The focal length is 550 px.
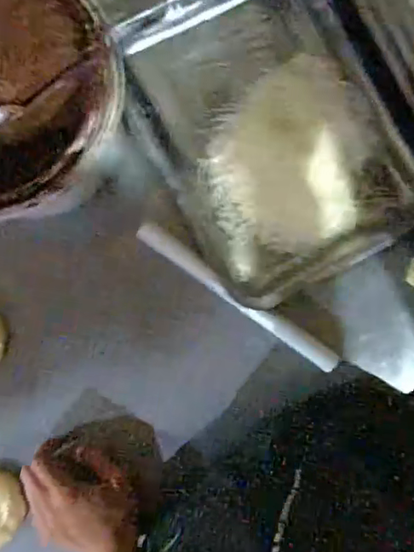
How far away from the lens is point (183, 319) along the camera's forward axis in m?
0.692

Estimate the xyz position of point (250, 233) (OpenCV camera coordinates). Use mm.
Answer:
(49, -47, 605)

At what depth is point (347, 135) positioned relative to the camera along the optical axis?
1.948 ft

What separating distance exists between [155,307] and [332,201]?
24.5 cm

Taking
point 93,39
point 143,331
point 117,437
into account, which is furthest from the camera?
point 143,331

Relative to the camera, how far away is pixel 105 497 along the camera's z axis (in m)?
0.554

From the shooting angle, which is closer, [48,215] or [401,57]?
[401,57]

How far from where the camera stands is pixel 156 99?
0.615 meters

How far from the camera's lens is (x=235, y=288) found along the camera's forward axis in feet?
1.975

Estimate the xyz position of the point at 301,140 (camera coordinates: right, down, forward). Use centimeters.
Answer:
(10.6, -15.1, 60.0)

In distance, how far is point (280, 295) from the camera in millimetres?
604

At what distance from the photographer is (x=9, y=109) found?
471 millimetres

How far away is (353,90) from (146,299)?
33.6 centimetres

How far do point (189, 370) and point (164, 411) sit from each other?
0.058 meters

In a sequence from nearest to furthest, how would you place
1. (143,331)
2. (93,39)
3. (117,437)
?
(93,39) < (117,437) < (143,331)

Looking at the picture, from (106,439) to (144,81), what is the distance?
1.252 ft

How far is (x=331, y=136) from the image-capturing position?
59.7 cm

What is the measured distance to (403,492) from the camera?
0.431 meters

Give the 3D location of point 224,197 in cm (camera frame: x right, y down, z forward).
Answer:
(2.0, -8.7, 60.5)

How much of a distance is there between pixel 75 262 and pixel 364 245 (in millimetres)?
319

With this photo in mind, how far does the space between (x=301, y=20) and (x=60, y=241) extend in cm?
36.3

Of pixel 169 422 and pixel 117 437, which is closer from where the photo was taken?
pixel 117 437
